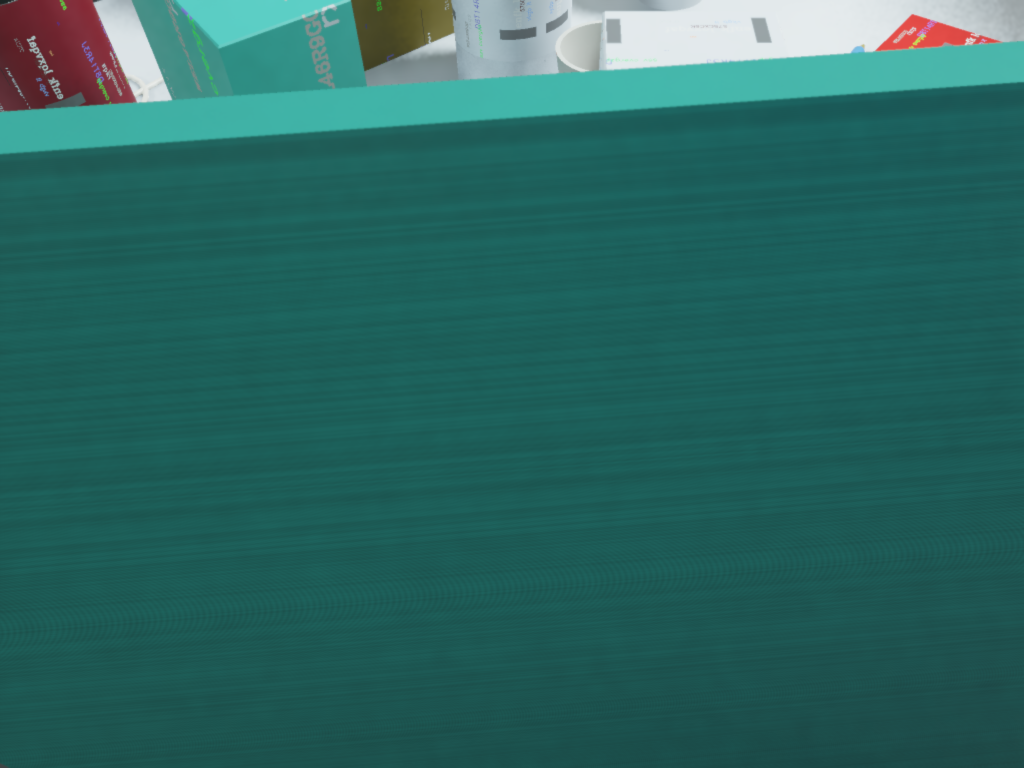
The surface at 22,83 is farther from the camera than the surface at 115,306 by 19.6 centimetres.
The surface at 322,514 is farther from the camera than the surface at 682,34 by 9.0 centimetres.
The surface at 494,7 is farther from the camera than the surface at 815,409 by 22.1 centimetres.
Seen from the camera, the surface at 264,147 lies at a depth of 22.3 centimetres.
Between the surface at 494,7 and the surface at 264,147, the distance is 39.4 centimetres.
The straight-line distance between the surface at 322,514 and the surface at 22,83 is 30.8 centimetres.
